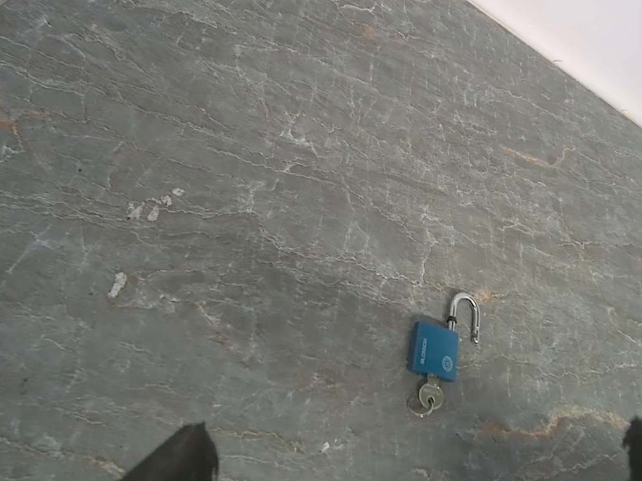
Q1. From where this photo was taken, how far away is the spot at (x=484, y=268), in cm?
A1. 36.4

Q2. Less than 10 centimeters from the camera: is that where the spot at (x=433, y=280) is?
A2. no

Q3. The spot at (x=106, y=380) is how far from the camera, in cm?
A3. 27.4

